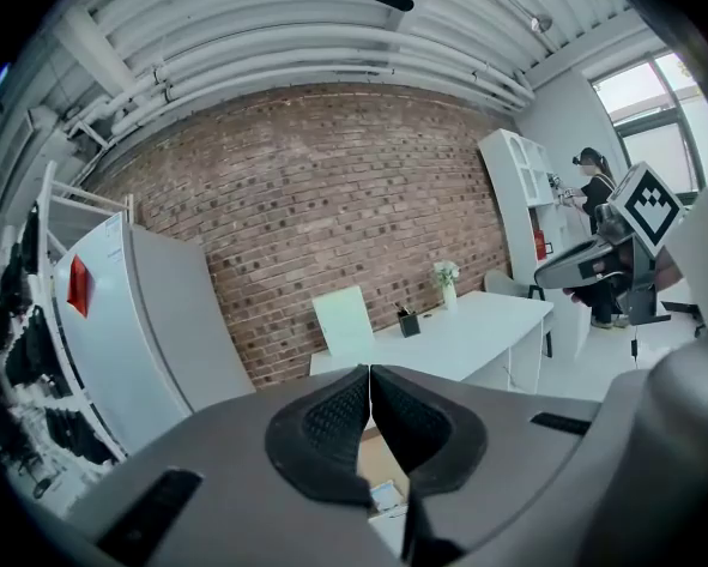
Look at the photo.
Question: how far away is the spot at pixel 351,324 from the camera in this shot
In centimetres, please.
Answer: 92.5

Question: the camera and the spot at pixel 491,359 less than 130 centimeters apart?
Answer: Yep.

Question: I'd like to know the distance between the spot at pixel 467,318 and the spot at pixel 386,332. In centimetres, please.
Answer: 46.8

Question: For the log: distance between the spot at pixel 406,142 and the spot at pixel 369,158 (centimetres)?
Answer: 35.6

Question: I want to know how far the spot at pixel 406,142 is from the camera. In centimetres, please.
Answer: 106.4

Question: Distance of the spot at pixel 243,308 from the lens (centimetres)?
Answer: 91.7

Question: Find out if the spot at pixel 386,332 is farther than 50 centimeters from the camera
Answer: Yep.

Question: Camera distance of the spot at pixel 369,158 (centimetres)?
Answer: 101.3

